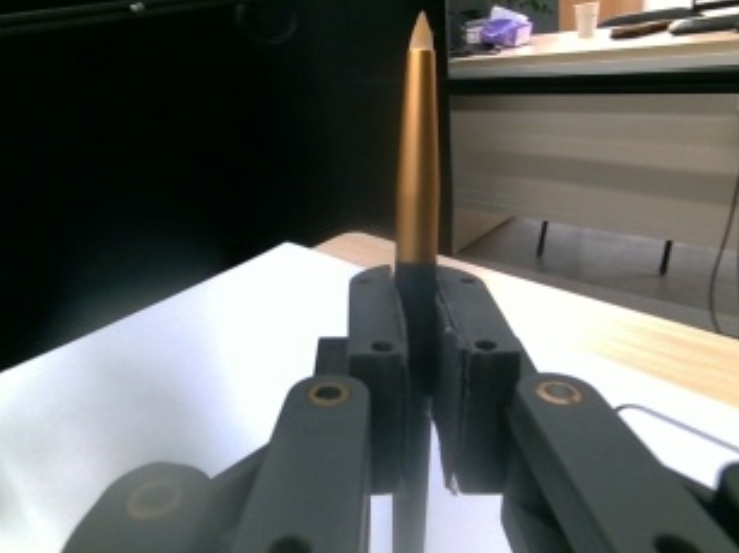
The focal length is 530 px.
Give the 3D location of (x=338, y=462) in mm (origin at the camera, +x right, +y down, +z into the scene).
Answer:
(-3, 20, 57)

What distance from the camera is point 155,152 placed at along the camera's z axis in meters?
1.335

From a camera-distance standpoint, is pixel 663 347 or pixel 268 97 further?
pixel 268 97

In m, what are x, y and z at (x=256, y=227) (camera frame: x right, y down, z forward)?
(-0.347, -0.152, 1.605)

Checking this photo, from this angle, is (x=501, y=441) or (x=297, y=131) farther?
(x=297, y=131)

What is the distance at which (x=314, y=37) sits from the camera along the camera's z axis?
1.547 m

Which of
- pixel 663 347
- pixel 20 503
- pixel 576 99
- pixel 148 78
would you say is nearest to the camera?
pixel 20 503

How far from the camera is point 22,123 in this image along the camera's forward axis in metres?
1.102

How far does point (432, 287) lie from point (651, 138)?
4.775ft

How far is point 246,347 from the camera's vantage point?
461 mm

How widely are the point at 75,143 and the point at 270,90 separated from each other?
1.937 feet

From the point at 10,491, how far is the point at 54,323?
101.0 cm

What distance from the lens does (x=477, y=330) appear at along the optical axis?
0.082 m

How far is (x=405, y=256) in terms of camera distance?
10.1 centimetres

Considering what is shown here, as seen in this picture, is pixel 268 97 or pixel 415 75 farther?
pixel 268 97

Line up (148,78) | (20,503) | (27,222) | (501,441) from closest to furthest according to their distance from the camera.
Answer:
(501,441) < (20,503) < (27,222) < (148,78)

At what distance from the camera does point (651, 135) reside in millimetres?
1322

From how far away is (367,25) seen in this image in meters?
1.382

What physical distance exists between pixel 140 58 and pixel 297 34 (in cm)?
50.1

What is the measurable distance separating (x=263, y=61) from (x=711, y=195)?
1.254 meters

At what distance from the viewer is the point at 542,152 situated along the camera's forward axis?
156.5 cm

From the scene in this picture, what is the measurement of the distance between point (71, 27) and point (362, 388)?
1.374 metres

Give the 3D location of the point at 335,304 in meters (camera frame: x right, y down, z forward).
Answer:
(-0.032, 0.027, 0.506)
